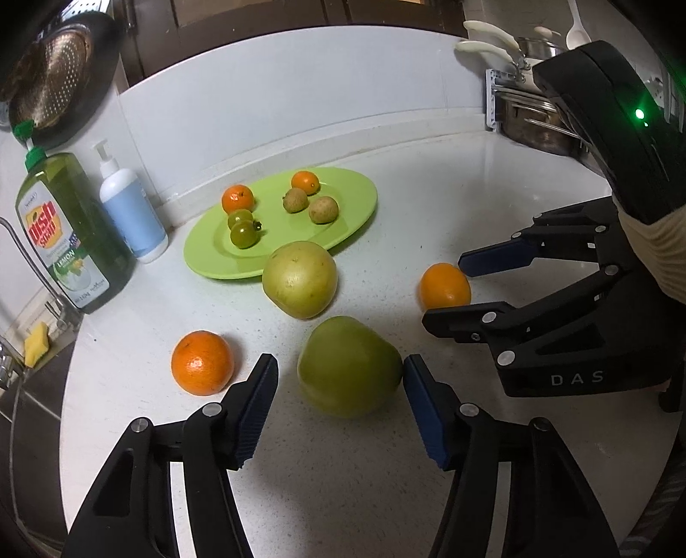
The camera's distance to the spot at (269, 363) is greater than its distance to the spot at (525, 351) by 3 cm.
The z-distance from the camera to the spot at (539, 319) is 8 cm.
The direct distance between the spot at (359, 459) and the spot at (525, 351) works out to 9 cm.
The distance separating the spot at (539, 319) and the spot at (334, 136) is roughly 42 cm.
